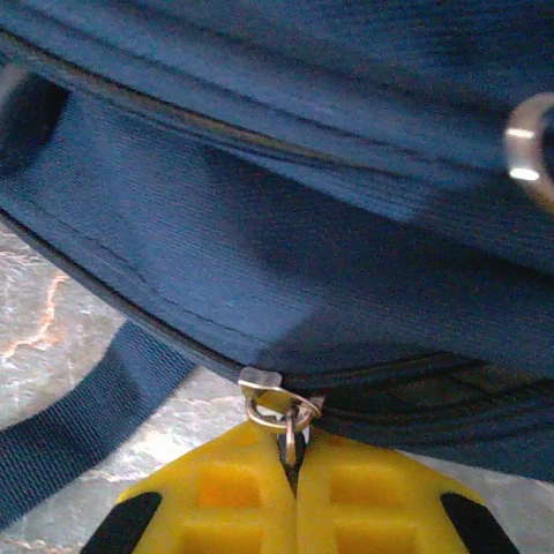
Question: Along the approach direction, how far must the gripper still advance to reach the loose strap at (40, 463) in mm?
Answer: 26 millimeters

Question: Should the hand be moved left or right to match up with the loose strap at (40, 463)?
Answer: Left

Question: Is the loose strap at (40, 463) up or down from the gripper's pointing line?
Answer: Down

